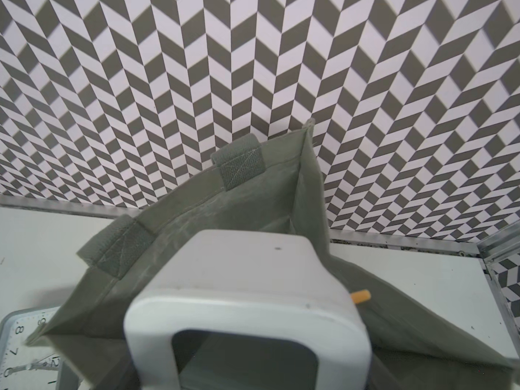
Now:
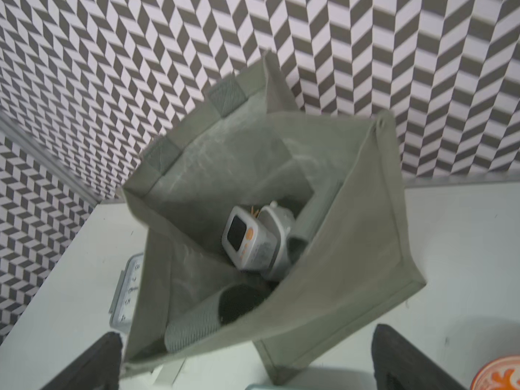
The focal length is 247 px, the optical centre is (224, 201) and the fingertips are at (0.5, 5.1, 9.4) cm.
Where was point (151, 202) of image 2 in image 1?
[95, 327]
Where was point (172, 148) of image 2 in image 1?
[142, 235]
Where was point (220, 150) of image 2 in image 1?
[205, 224]
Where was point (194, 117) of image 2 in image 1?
[188, 188]
